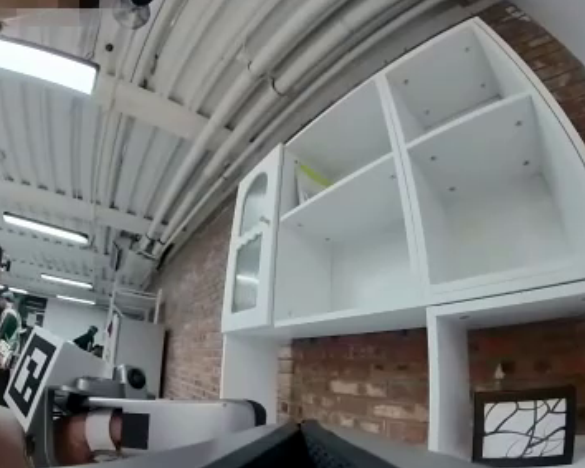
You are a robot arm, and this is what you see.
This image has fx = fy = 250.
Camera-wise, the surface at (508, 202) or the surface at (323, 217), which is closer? Should be the surface at (508, 202).
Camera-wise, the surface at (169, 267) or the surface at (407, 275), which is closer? Should be the surface at (407, 275).
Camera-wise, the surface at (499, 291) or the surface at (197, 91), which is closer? Should be the surface at (499, 291).
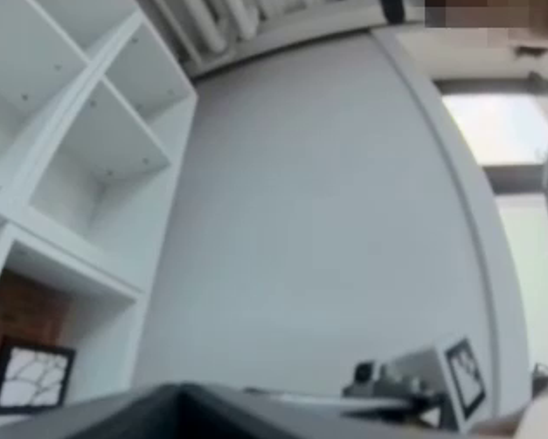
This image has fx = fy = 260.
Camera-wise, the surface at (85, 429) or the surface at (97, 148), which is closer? Should be the surface at (85, 429).
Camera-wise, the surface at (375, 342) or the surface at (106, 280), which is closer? Should be the surface at (106, 280).
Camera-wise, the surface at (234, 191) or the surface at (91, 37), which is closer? Should be the surface at (91, 37).
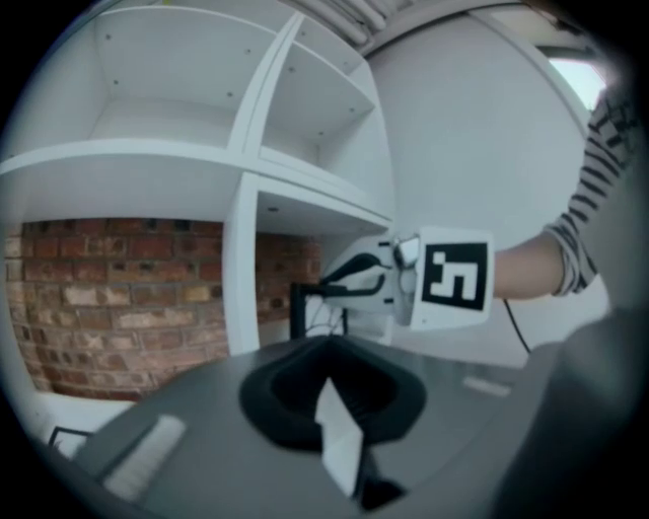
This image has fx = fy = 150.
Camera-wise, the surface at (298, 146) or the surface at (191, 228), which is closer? Should be the surface at (191, 228).
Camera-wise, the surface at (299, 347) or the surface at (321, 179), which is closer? Should be the surface at (299, 347).
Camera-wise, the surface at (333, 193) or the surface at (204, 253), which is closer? Should be the surface at (333, 193).
